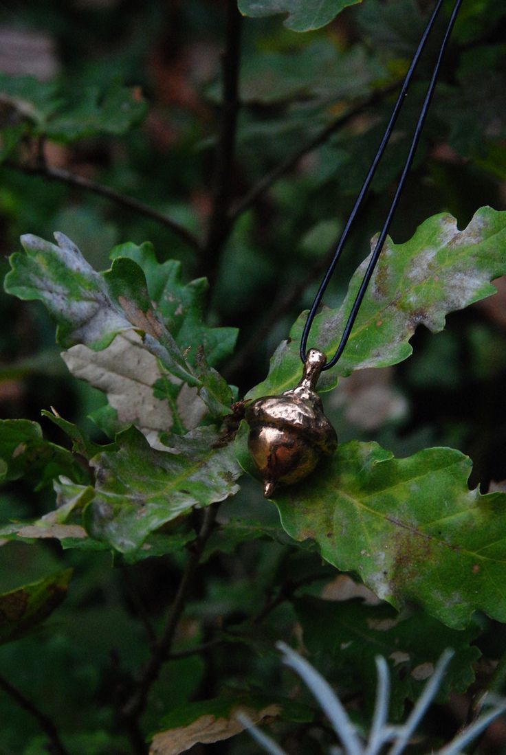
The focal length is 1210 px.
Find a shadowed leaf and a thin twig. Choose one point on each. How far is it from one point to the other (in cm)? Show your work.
Shadowed leaf: at (390, 641), depth ≈ 34.1 cm
Thin twig: at (170, 623), depth ≈ 34.3 cm
Offset across the image ≈ 6.2 cm
Depth offset = 34.3 - 34.1 = 0.2 cm
Distance = sqrt(offset across the image^2 + depth offset^2) = sqrt(6.2^2 + 0.2^2) = 6.2 cm
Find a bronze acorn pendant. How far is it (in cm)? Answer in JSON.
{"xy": [291, 429], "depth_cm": 27.5}
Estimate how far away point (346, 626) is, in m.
0.347
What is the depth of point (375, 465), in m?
0.280
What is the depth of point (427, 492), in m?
0.277
